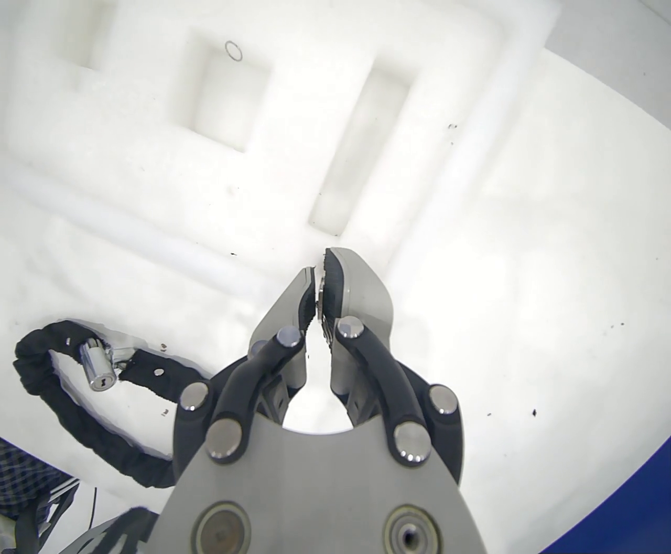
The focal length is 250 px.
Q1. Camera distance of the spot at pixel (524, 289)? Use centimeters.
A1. Its depth is about 19.0 cm.

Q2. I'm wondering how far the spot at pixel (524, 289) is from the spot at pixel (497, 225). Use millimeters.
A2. My estimate is 58 mm.

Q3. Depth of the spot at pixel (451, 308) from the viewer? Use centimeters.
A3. 19.9 cm or so.

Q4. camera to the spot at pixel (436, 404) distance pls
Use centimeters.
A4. Approximately 7.0 cm.

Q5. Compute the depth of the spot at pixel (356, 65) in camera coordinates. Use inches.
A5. It's 5.0 in away.

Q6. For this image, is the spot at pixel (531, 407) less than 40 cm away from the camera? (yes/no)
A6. yes

